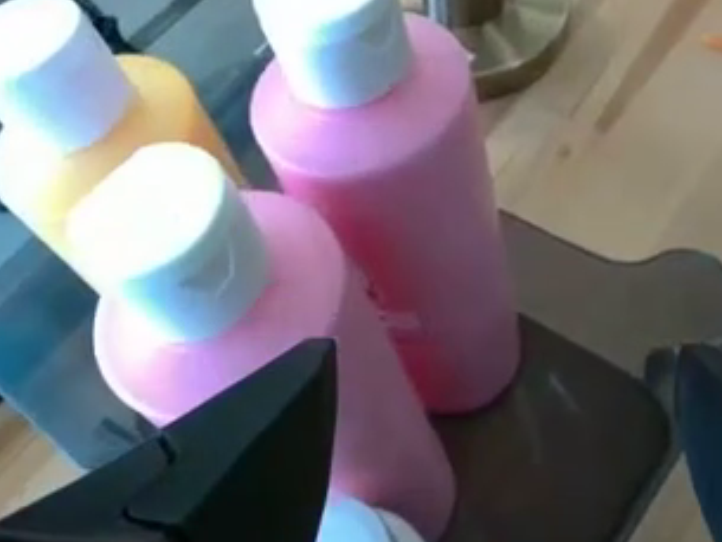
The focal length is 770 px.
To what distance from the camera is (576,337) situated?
26.9 cm

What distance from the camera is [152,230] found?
0.399ft

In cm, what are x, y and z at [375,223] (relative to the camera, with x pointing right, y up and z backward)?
(0.3, 1.0, -16.6)

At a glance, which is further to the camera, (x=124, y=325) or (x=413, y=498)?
(x=413, y=498)

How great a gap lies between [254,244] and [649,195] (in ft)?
0.685

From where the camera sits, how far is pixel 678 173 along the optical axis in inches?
11.60

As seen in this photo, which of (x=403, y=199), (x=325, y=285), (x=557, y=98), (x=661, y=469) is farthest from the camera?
(x=557, y=98)

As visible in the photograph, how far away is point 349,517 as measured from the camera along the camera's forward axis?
15.2 cm

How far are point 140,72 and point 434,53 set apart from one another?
0.228ft

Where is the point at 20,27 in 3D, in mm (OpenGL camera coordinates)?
(-68, 49, -160)

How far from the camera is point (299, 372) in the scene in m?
0.095

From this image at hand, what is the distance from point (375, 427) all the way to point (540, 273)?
139mm

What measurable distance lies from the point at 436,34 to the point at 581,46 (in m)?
0.205

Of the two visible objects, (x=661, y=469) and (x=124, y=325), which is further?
(x=661, y=469)

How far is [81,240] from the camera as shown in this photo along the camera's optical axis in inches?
4.90

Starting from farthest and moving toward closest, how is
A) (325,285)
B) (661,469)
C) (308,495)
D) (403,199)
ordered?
(661,469) → (403,199) → (325,285) → (308,495)

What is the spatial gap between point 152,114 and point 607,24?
249 mm

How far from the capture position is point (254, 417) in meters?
0.082

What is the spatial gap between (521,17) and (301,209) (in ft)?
0.752

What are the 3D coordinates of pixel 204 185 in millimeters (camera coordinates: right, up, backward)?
(-24, 14, -124)

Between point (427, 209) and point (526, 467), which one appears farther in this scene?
point (526, 467)

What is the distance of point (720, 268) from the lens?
26.8 centimetres

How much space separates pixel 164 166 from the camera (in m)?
0.128
